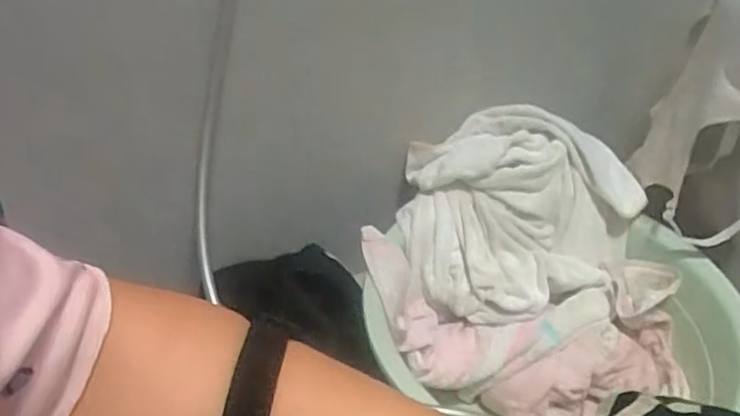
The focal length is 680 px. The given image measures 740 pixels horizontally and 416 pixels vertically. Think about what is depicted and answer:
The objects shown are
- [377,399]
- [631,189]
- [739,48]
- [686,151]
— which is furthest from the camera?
[631,189]

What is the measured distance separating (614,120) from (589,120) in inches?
1.69

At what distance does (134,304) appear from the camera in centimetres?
30.9

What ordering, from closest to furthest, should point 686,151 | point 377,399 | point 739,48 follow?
point 377,399 → point 739,48 → point 686,151

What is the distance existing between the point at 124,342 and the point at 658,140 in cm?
78.5

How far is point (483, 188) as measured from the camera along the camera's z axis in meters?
0.913

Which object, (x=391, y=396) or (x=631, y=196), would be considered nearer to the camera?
(x=391, y=396)

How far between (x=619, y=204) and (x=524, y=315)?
0.690 feet

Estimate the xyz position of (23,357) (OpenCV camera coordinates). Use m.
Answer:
(-0.136, 0.059, 0.265)

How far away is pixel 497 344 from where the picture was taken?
87.3cm

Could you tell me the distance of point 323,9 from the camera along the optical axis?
756mm

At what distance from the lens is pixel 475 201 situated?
923 mm

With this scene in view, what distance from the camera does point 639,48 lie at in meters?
1.013

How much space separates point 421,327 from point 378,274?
0.299 ft

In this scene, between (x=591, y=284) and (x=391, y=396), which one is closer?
(x=391, y=396)

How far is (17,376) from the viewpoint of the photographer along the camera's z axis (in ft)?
0.862

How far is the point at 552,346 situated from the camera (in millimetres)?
852

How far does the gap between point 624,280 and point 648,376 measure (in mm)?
140

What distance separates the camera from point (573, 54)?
1.038 metres

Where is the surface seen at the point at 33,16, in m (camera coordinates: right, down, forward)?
(-0.303, -0.172, 0.618)

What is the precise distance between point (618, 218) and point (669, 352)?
0.635ft

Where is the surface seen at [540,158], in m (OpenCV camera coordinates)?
(0.229, -0.066, 0.914)

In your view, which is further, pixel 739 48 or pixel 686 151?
pixel 686 151
